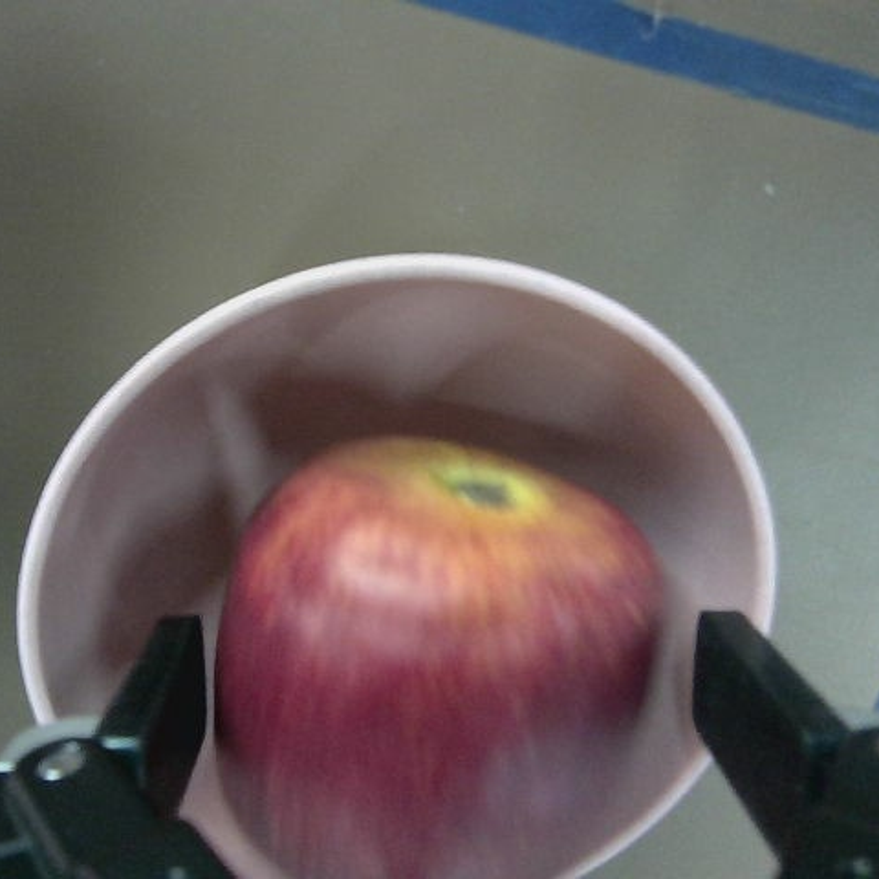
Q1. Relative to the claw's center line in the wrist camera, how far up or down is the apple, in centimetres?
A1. Up: 1.9 cm

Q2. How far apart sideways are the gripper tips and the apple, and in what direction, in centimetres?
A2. Left: 0.3 cm

